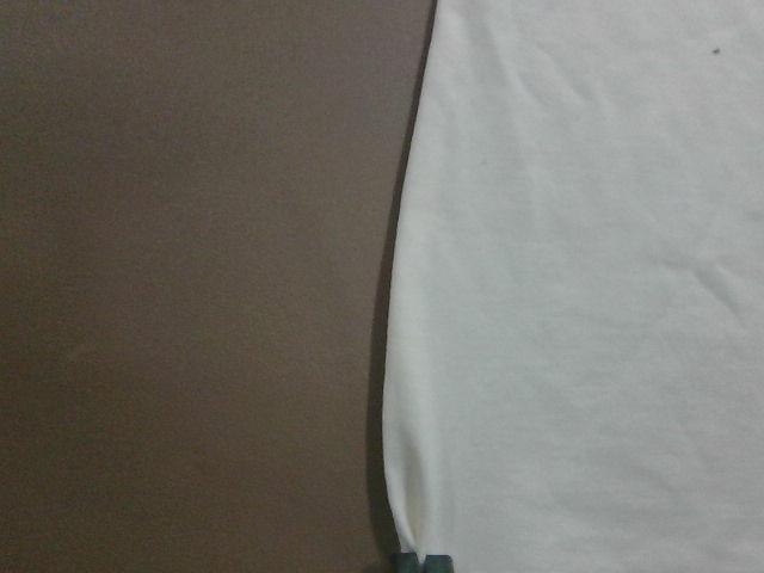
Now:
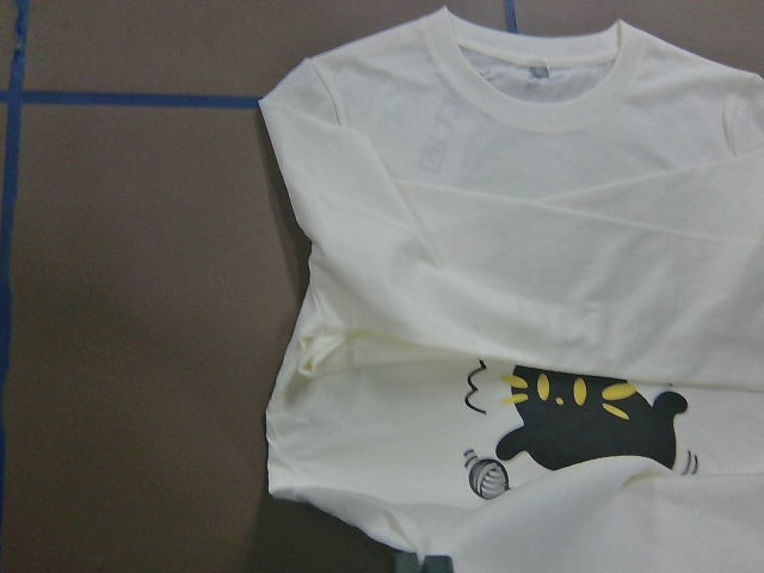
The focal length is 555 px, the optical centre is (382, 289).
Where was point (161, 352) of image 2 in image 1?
out of view
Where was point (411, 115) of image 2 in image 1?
out of view
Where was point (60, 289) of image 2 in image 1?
out of view
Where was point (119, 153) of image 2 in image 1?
out of view
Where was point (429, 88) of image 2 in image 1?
out of view
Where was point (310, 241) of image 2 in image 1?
out of view
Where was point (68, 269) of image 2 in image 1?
out of view
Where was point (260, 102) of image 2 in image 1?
out of view
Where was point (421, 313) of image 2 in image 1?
out of view
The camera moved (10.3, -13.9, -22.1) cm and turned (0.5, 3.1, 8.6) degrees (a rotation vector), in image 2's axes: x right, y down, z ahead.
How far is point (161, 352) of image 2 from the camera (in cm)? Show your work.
Same point in image 1: out of view, so can't triangulate
Depth ≈ 39.7 cm
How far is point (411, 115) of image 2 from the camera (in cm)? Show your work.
Same point in image 1: out of view, so can't triangulate
Depth ≈ 46.0 cm
